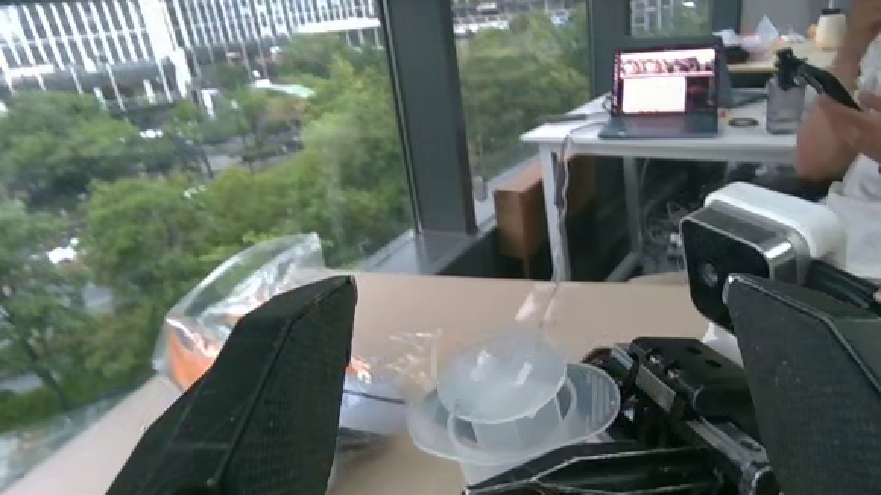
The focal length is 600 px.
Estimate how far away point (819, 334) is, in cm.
7.5
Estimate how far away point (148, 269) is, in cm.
108.6
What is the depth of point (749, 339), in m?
0.10
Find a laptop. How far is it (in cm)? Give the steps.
Pixel: (666, 81)
Endpoints: (614, 88), (719, 88)
Size in pixels = 719 - 614 = 105 px
Actual size ≈ 26.7 cm
Depth = focal length · actual size / size in pixels = 600 · 26.7 / 105 = 152.6 cm
